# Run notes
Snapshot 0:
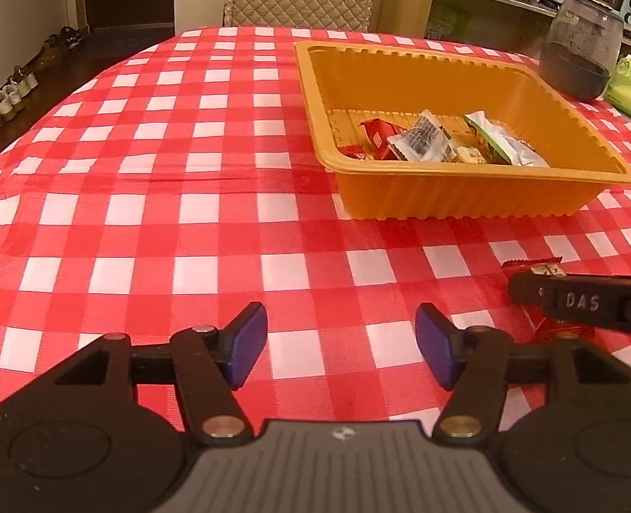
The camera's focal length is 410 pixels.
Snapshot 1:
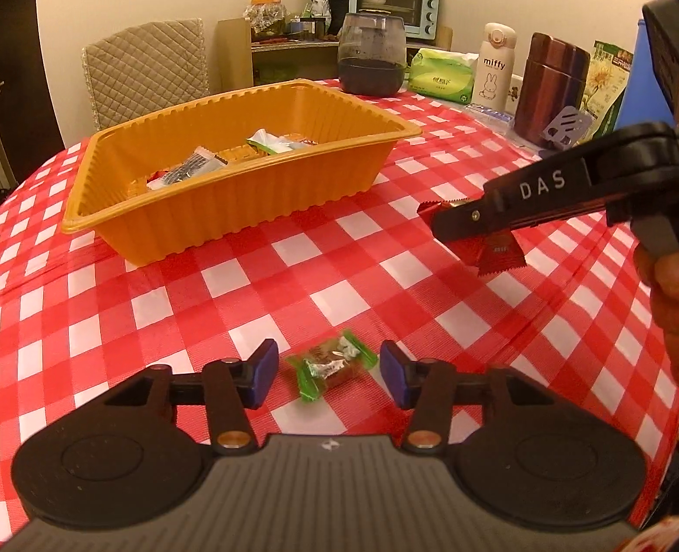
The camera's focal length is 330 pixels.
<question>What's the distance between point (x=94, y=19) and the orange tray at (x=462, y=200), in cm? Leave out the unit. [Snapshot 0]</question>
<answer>324.2</answer>
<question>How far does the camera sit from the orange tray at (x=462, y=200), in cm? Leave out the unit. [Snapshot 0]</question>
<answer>26.7</answer>
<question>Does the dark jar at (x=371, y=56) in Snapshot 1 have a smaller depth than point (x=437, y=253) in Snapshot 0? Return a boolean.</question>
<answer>false</answer>
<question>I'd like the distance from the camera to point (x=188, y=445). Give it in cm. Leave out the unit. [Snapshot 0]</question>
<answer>6.0</answer>
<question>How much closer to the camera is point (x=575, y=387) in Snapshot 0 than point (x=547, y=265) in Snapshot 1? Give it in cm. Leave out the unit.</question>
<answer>16.6</answer>
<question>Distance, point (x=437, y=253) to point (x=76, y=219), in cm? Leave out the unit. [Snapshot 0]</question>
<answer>25.5</answer>
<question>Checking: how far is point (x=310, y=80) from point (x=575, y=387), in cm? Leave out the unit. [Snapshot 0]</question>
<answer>27.9</answer>
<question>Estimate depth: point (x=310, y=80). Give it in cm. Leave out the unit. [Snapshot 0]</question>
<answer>28.6</answer>
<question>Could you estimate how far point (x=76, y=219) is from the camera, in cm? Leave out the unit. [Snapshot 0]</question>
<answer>25.1</answer>
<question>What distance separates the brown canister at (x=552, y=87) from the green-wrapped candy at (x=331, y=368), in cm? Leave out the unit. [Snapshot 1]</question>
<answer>53.2</answer>
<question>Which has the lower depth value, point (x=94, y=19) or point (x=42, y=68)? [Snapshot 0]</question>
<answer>point (x=42, y=68)</answer>
